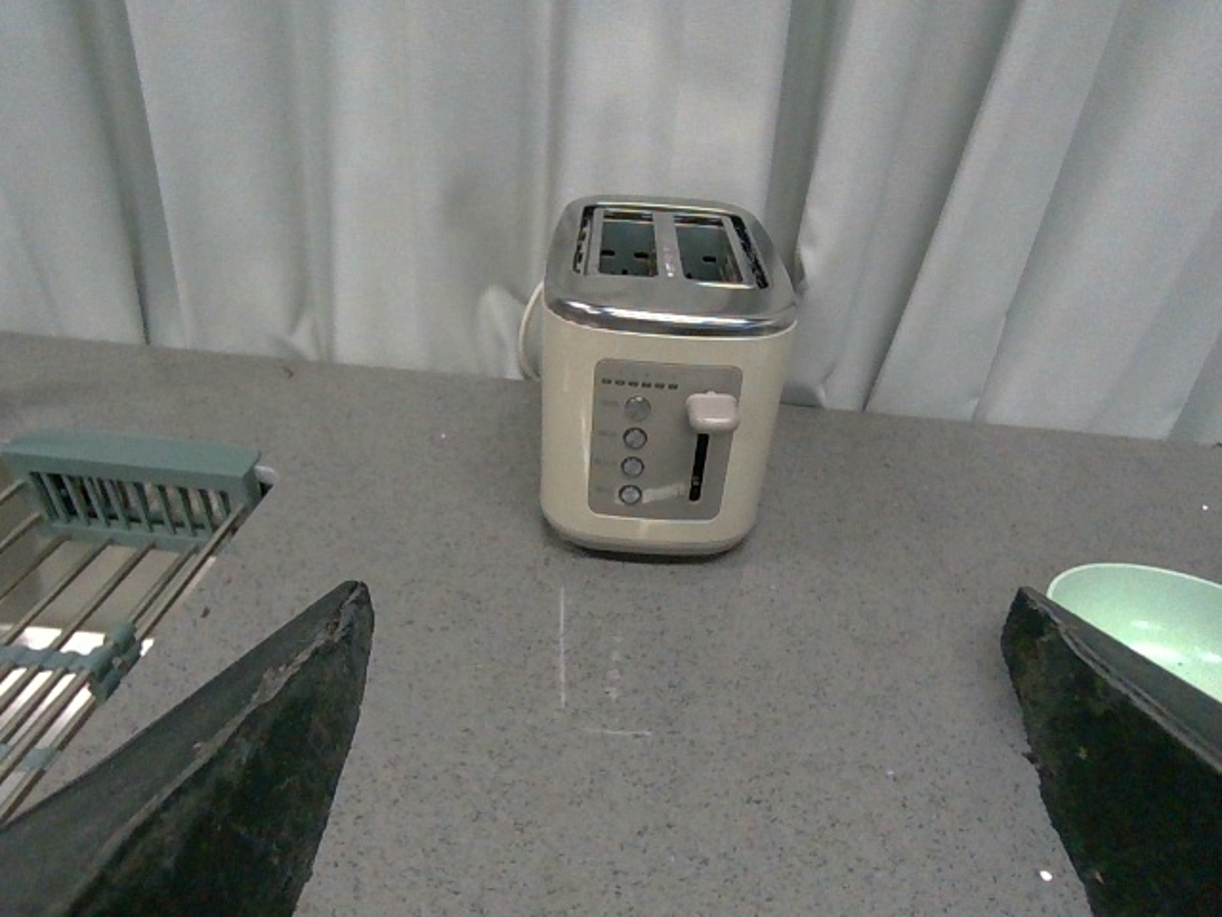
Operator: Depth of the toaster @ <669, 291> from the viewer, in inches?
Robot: Roughly 17.0 in from the viewpoint.
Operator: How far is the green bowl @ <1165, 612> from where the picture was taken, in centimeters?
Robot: 45.0 cm or so.
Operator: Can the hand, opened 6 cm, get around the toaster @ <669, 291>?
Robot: no
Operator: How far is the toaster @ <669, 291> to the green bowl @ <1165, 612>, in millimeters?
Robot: It's about 352 mm.
